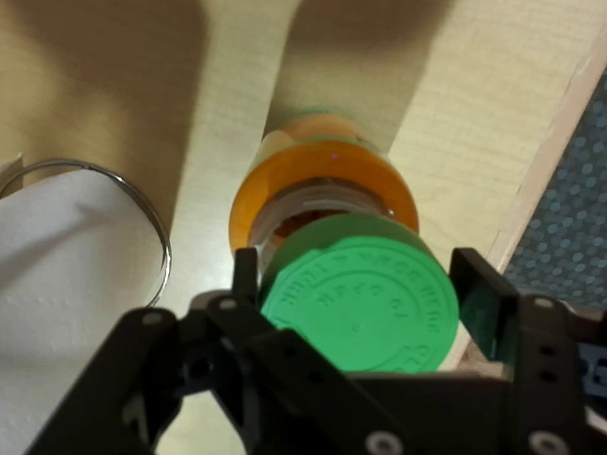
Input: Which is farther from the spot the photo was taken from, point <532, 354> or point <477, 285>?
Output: Point <477, 285>
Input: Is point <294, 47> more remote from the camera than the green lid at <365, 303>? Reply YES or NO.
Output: YES
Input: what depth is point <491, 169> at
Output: 353 mm
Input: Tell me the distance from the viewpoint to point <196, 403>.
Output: 438 mm
